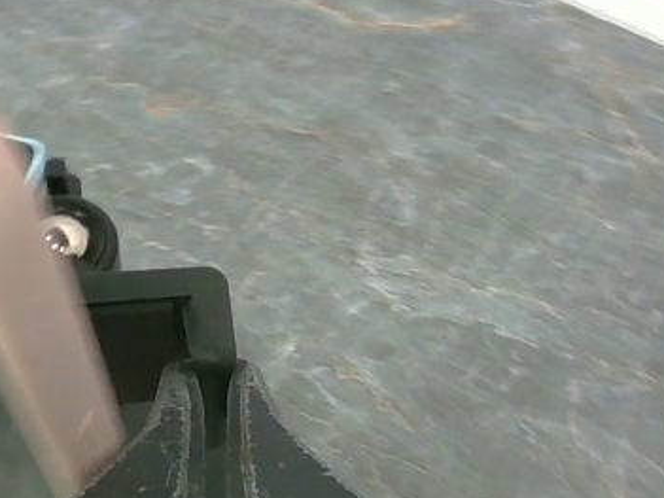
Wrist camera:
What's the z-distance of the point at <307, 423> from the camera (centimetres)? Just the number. 33
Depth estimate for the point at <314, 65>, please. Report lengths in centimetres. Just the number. 49
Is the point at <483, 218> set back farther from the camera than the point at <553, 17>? no
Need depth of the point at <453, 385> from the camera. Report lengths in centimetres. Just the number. 35
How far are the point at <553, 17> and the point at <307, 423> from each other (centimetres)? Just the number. 34
